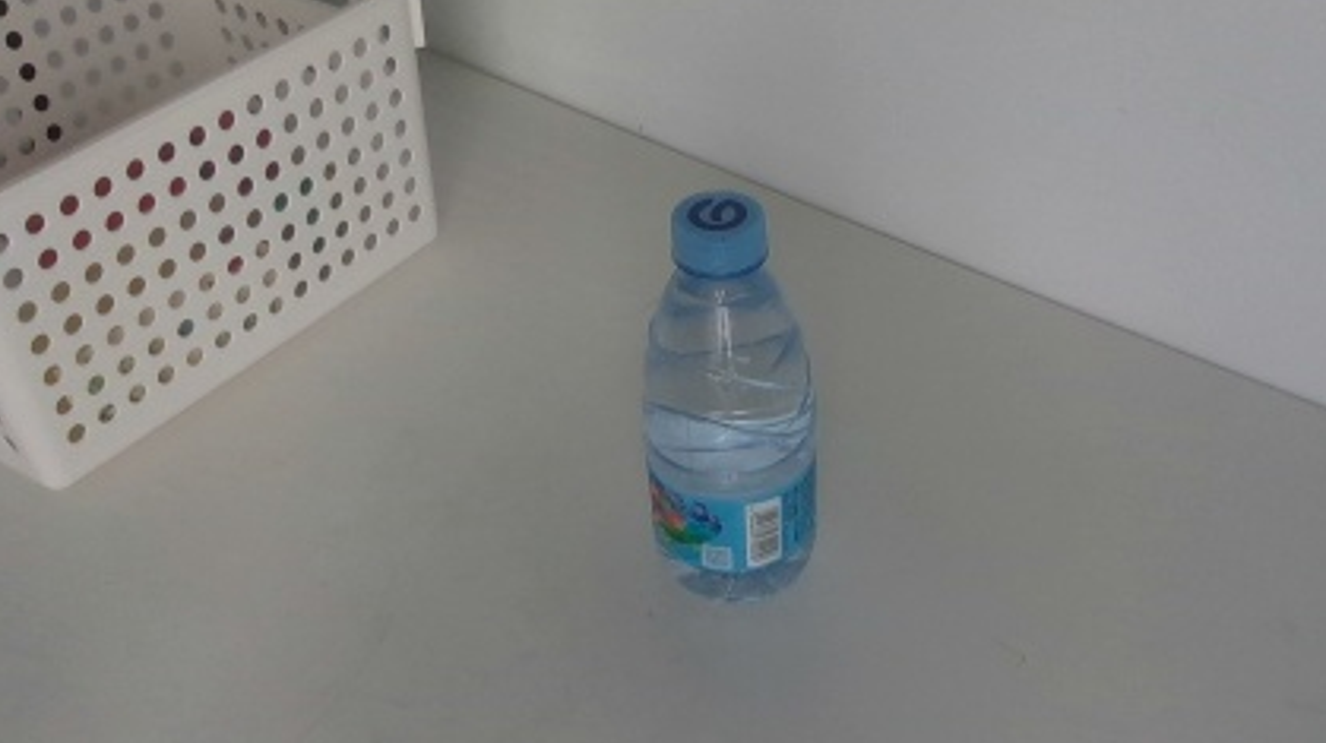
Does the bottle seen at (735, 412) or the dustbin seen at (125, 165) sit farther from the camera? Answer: The dustbin is farther.
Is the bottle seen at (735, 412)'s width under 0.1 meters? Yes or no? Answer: Yes
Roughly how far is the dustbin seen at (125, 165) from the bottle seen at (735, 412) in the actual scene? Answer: My estimate is 26.8 centimeters.
